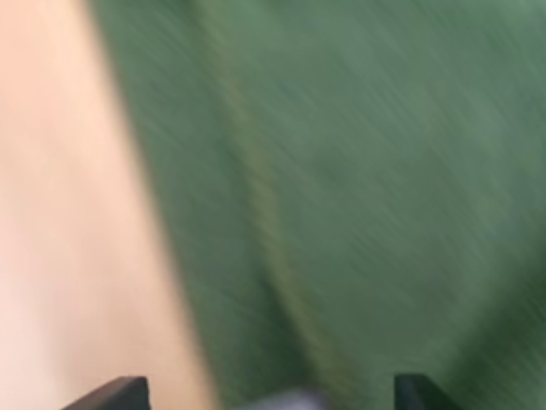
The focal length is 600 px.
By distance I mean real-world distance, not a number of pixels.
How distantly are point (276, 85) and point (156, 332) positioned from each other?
0.072 meters

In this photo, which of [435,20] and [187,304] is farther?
[435,20]

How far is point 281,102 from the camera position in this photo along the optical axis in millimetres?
165

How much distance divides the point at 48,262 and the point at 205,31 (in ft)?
0.236

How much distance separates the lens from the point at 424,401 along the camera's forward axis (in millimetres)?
94

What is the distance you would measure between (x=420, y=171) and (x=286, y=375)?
0.220ft

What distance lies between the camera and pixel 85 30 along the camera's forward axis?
16.2 centimetres

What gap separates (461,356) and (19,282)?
114 mm

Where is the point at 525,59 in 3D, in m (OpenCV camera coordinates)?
(0.077, -0.045, 0.179)

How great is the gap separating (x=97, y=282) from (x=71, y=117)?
0.042 m

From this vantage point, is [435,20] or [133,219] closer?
[133,219]

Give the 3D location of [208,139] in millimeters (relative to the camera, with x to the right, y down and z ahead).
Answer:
(-16, -17, 160)

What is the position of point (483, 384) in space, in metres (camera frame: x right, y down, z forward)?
(0.058, 0.049, 0.157)

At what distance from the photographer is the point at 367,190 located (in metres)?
0.164

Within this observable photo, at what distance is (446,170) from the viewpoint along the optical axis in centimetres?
16.8

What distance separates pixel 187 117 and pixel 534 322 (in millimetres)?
111

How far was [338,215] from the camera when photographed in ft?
0.528

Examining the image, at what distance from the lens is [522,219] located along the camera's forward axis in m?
0.168

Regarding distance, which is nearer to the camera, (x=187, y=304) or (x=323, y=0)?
(x=187, y=304)

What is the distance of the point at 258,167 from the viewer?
16.1 centimetres

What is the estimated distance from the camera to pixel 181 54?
0.163 meters
